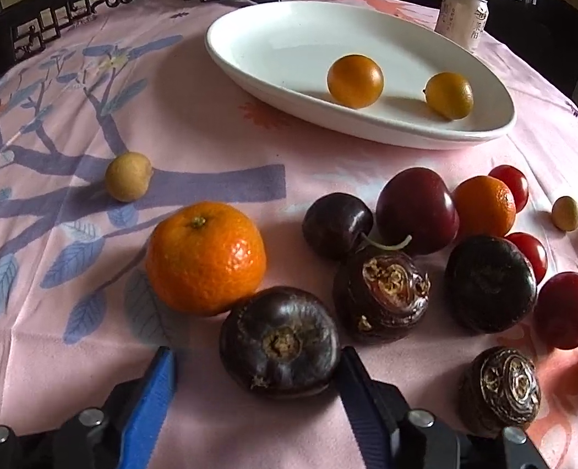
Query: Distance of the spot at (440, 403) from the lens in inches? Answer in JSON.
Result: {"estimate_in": 4.5}
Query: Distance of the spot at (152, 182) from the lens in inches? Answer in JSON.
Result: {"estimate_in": 6.7}
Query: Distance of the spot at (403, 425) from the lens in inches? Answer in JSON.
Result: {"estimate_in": 2.9}
